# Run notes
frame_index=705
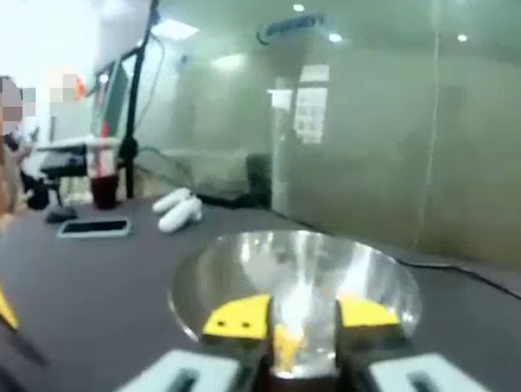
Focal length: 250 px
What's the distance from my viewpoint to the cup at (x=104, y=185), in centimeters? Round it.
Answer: Approx. 57 cm
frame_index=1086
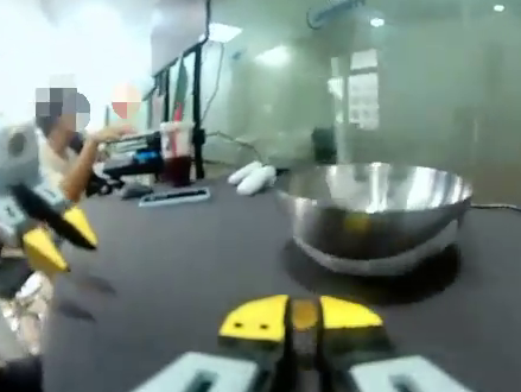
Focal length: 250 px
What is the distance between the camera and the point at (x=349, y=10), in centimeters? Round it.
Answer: Approx. 55 cm
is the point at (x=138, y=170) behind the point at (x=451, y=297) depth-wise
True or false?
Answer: True
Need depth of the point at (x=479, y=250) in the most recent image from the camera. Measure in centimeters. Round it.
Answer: Approx. 21 cm
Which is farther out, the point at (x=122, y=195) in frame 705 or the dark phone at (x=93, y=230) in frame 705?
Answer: The point at (x=122, y=195) in frame 705
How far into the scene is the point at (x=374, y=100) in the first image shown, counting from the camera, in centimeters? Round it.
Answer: Approx. 47 cm
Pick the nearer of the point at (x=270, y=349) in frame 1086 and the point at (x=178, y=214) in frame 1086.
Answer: The point at (x=270, y=349) in frame 1086
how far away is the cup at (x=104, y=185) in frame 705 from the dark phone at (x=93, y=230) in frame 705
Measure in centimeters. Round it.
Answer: Approx. 18 cm
